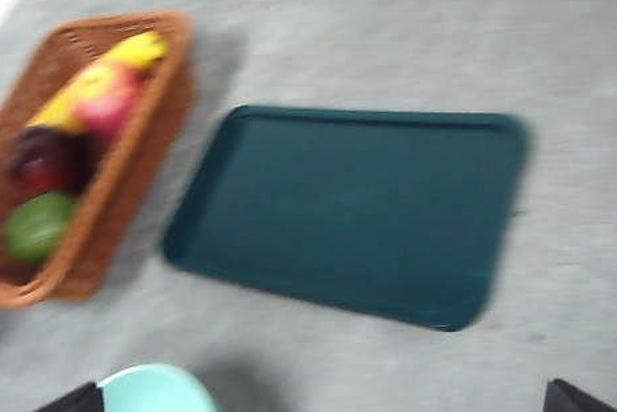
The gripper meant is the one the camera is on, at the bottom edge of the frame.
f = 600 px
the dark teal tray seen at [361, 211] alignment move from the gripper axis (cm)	right 2.7 / down 5.5
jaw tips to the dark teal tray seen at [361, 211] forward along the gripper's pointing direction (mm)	311
